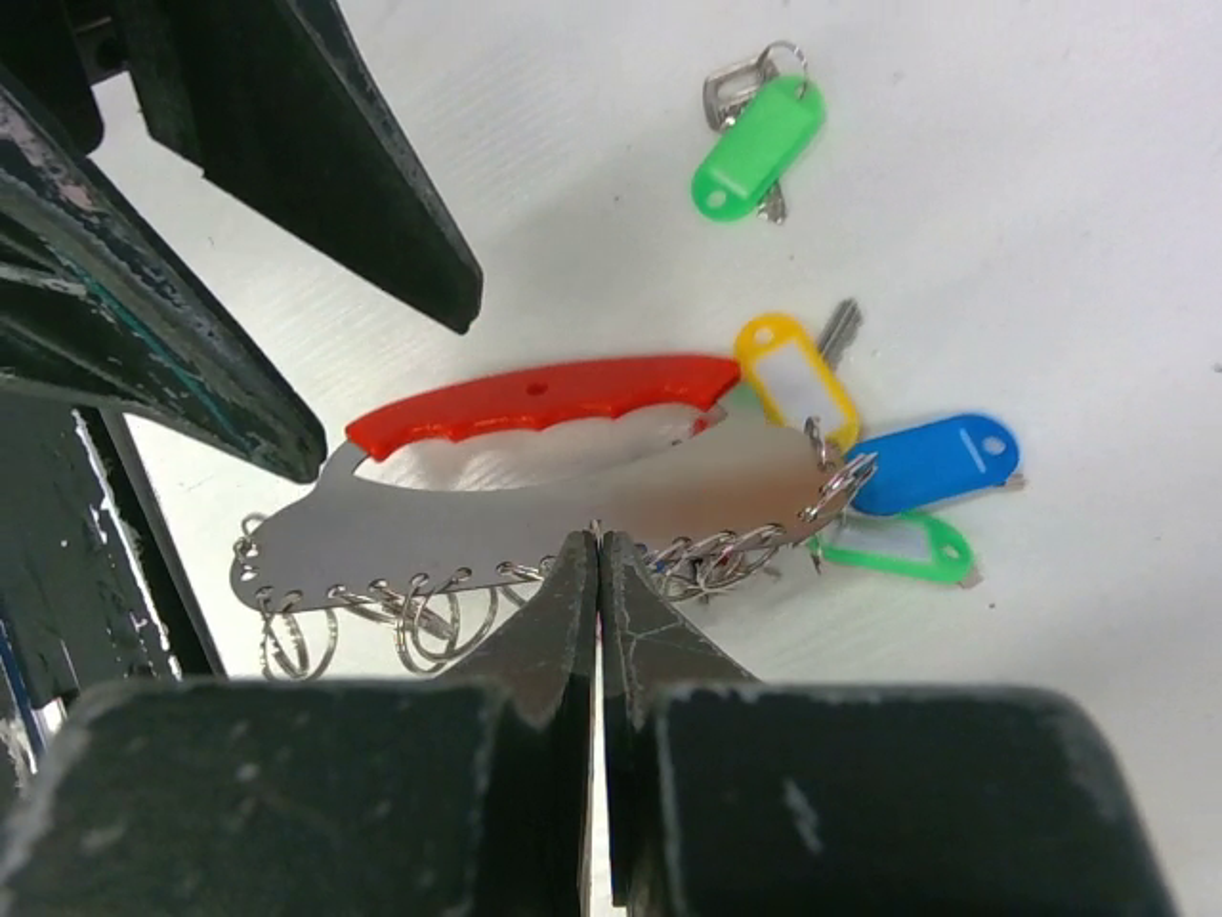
Along the image's vertical axis, the yellow tag near (795, 383) is displaced from the green-tagged key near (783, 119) in this direction: down.
Vertical direction in the photo, the blue tag near (965, 453) to the green-tagged key: up.
For horizontal centring in the image, the blue tag near (965, 453) has to move to the left.
To be horizontally centred in the photo, the yellow tag near (795, 383) would need to move left.
